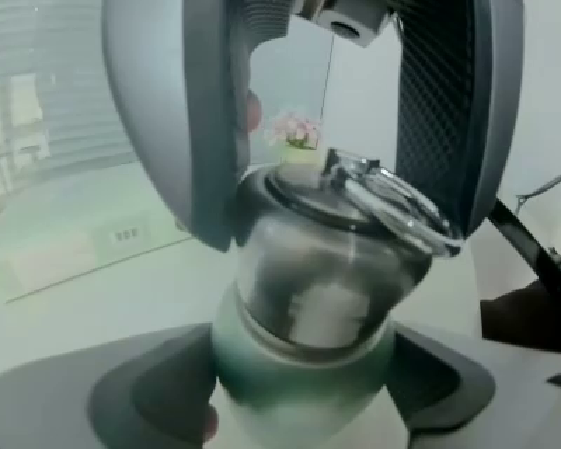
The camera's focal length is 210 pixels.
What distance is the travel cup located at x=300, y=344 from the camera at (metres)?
0.054 metres
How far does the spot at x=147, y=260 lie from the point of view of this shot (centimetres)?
21.3 centimetres
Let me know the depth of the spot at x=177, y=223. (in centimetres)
23.6 centimetres
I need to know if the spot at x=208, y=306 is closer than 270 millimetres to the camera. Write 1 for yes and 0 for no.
1
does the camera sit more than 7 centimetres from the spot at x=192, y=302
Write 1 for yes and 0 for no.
1
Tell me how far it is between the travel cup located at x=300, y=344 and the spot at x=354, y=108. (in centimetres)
86.2 centimetres
